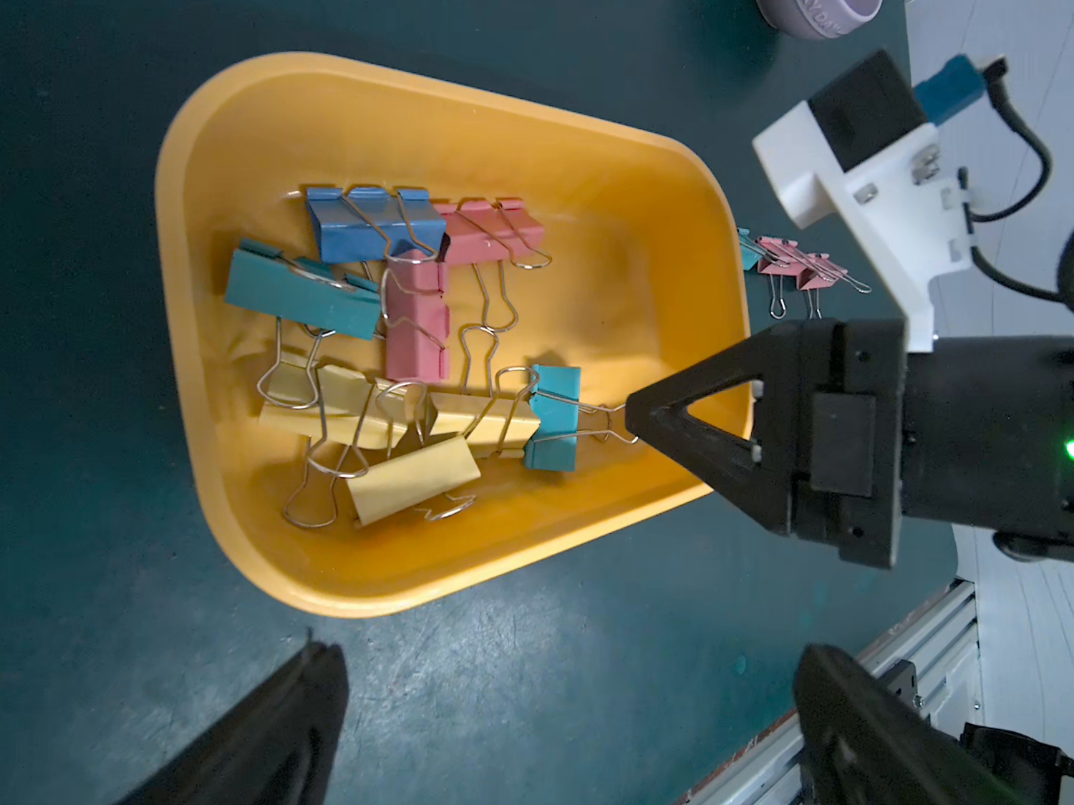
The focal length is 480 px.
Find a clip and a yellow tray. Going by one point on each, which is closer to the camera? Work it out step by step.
Clip: pixel (366, 222), depth ~ 19.1 cm
Yellow tray: pixel (634, 305), depth ~ 29.1 cm
Comparison: 19.1 < 29.1
Answer: clip
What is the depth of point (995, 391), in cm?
13.6
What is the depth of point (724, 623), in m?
0.333
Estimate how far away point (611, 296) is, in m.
0.282
